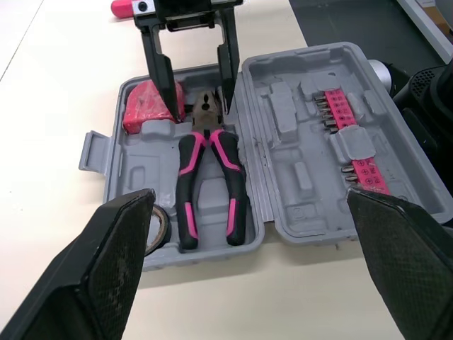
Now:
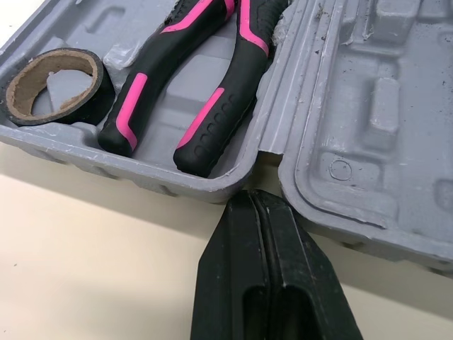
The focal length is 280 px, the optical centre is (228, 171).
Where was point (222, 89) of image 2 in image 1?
[234, 199]
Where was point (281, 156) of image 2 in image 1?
[273, 221]
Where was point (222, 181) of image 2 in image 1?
[256, 242]
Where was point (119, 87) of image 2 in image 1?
[173, 215]
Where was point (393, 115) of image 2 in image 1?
[308, 179]
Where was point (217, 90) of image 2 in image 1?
[232, 200]
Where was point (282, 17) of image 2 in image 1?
[238, 148]
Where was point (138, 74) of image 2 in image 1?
[185, 207]
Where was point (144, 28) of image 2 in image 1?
[168, 178]
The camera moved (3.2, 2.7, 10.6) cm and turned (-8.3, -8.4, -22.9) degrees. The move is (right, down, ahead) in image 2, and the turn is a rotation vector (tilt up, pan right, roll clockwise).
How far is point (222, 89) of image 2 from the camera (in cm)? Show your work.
Match in image 1: (234, 199)
Lens distortion: small
Corrected for the turn = (234, 199) rotated by (8.3, 8.4, 22.9) degrees = (271, 168)
Shift in y = 168 - 89 = 79 px
Pixels from centre = 168 - 171 = -3 px
Depth = (focal length * move down - pixels from centre * move ahead) / shift = (280 * 2.7 - (-3) * 10.6) / 79 = (756 - (-31.8)) / 79 = 787.8 / 79 = 10.0 cm
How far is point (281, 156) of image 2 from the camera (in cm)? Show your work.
Match in image 1: (273, 221)
Lens distortion: small
Corrected for the turn = (273, 221) rotated by (8.3, 8.4, 22.9) degrees = (298, 204)
Shift in y = 204 - 156 = 48 px
Pixels from centre = 204 - 171 = 33 px
Depth = (focal length * move down - pixels from centre * move ahead) / shift = (280 * 2.7 - 33 * 10.6) / 48 = (756 - 349.8) / 48 = 406.2 / 48 = 8.5 cm
